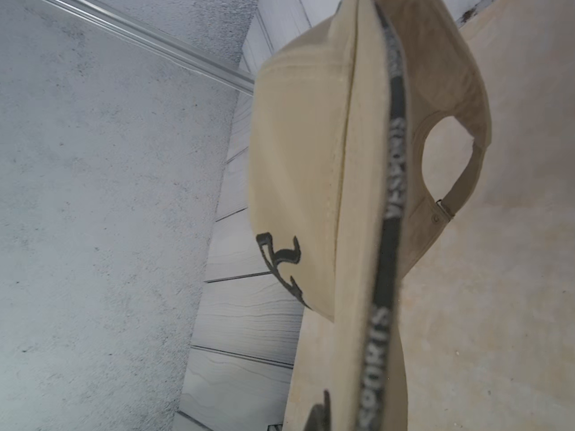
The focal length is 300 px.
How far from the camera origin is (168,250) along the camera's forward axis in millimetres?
661

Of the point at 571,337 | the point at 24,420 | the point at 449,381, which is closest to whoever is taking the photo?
the point at 571,337

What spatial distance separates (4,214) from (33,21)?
1.028 feet

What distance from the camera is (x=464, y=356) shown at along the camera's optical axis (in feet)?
0.89

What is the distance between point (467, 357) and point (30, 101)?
0.77 meters

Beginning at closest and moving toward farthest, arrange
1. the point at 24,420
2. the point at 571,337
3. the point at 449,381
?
1. the point at 571,337
2. the point at 449,381
3. the point at 24,420

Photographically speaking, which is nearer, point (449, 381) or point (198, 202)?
point (449, 381)

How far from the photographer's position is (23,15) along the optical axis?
62.1 cm

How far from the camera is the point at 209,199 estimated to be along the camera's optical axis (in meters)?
0.70

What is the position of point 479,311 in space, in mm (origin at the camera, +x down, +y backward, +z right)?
(89, -267, 190)

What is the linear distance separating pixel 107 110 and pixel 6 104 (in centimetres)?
13.6

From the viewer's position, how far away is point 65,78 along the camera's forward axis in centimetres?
63.3

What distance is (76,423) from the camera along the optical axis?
588mm

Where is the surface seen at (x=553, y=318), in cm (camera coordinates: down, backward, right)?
(7.6, -20.3, 21.2)

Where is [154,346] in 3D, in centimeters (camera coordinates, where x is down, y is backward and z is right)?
(24.3, -63.7, -25.5)

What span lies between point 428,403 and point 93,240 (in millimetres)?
615

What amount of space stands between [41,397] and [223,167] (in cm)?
49.7

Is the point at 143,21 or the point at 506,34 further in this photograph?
the point at 143,21

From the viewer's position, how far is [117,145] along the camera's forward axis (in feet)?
2.13

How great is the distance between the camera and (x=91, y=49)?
650 mm

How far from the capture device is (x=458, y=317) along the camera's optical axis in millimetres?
289

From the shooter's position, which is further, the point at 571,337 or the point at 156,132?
the point at 156,132

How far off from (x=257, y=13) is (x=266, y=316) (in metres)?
0.56
